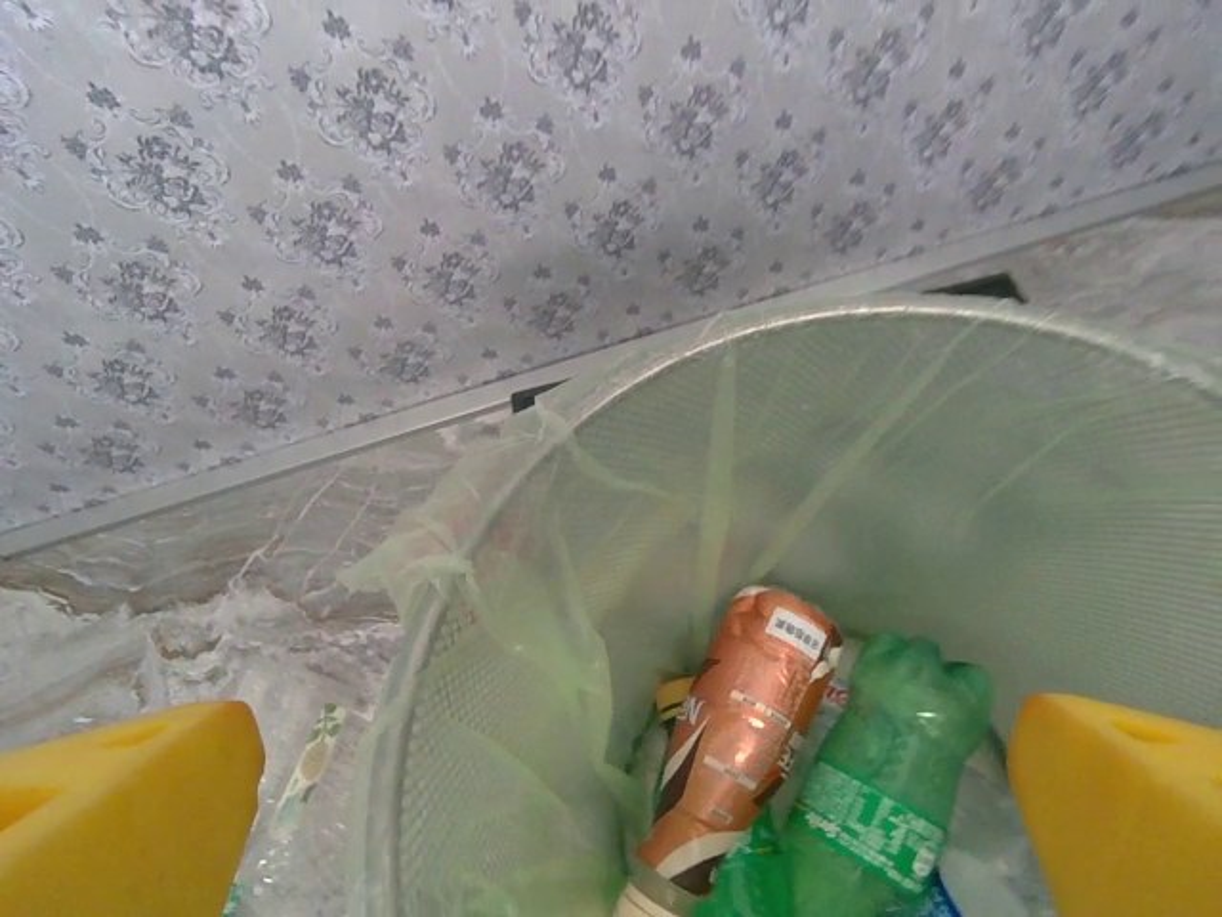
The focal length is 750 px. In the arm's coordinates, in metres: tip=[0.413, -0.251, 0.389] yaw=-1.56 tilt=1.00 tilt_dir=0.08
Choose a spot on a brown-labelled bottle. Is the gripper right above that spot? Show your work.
Brown-labelled bottle: at (745, 711)
Spot straight below the gripper: (702, 869)
Error right in the picture ≈ 0.023 m
Error up in the picture ≈ 0.062 m
Picture right, in the arm's axes = (cos(yaw), sin(yaw)) = (cos(-1.56), sin(-1.56)) = (0.011, -1.000)
Picture up, in the arm's axes = (-sin(yaw), cos(yaw)) = (1.000, 0.011)
Move = error right × picture right + error up × picture up = 0.023 × (0.011, -1.000) + 0.062 × (1.000, 0.011) = (0.062, -0.022) m
New position = tip + move = (0.413, -0.251) + (0.062, -0.022) = (0.475, -0.273) m
Distance to move = √(0.062² + (-0.022)²) = 0.066 m
Lined up (within 0.02 m)? 0.066 ≥ 0.02, so no
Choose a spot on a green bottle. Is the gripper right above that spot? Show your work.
Green bottle: at (883, 788)
Spot straight below the gripper: (702, 869)
Error right in the picture ≈ 0.077 m
Error up in the picture ≈ 0.028 m
Picture right, in the arm's axes = (cos(yaw), sin(yaw)) = (cos(-1.56), sin(-1.56)) = (0.011, -1.000)
Picture up, in the arm's axes = (-sin(yaw), cos(yaw)) = (1.000, 0.011)
Move = error right × picture right + error up × picture up = 0.077 × (0.011, -1.000) + 0.028 × (1.000, 0.011) = (0.029, -0.077) m
New position = tip + move = (0.413, -0.251) + (0.029, -0.077) = (0.442, -0.328) m
Distance to move = √(0.029² + (-0.077)²) = 0.082 m
Lined up (within 0.02 m)? 0.082 ≥ 0.02, so no
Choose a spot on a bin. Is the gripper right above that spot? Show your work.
Bin: at (764, 341)
Spot straight below the gripper: (702, 869)
Error right in the picture ≈ 0.031 m
Error up in the picture ≈ 0.131 m
Picture right, in the arm's axes = (cos(yaw), sin(yaw)) = (cos(-1.56), sin(-1.56)) = (0.011, -1.000)
Picture up, in the arm's axes = (-sin(yaw), cos(yaw)) = (1.000, 0.011)
Move = error right × picture right + error up × picture up = 0.031 × (0.011, -1.000) + 0.131 × (1.000, 0.011) = (0.131, -0.030) m
New position = tip + move = (0.413, -0.251) + (0.131, -0.030) = (0.544, -0.281) m
Distance to move = √(0.131² + (-0.030)²) = 0.134 m
Lined up (within 0.02 m)? 0.134 ≥ 0.02, so no
